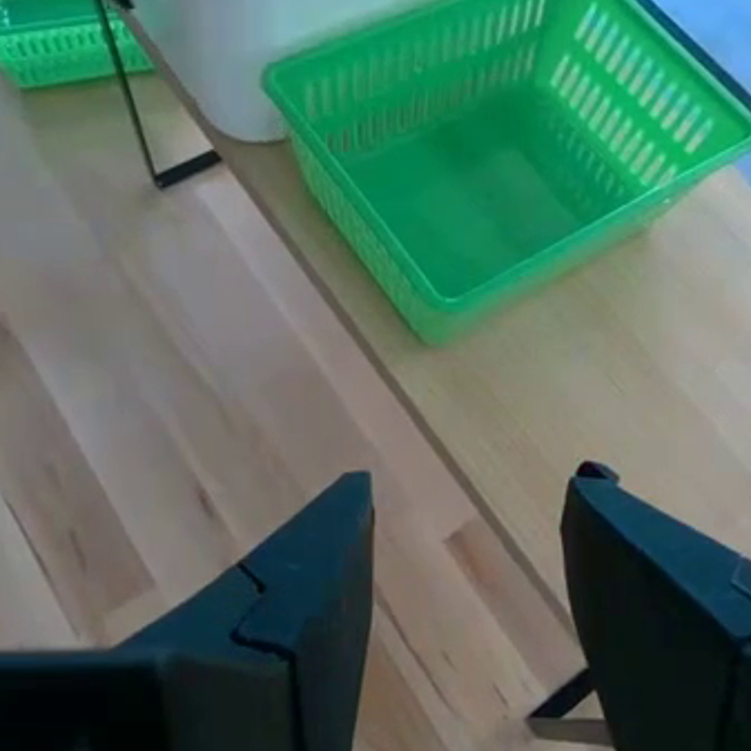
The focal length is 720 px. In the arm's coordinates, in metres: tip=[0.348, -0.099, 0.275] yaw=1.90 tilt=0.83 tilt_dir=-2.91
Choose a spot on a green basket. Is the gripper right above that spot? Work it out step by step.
Green basket: pixel (504, 139)
Spot straight below the gripper: (371, 665)
Offset right in the picture ≈ 0.047 m
Offset up in the picture ≈ 0.213 m
Picture right, in the arm's axes = (cos(yaw), sin(yaw)) = (cos(1.90), sin(1.90)) = (-0.323, 0.946)
Picture up, in the arm's axes = (-sin(yaw), cos(yaw)) = (-0.946, -0.323)
Move = offset right * picture right + offset up * picture up = 0.047 * (-0.323, 0.946) + 0.213 * (-0.946, -0.323) = (-0.217, -0.024) m
New position = tip + move = (0.348, -0.099) + (-0.217, -0.024) = (0.131, -0.123) m
Length of the move = sqrt((-0.217)^2 + (-0.024)^2) = 0.218 m
Lined up (within 0.02 m)? 0.218 >= 0.02, so no
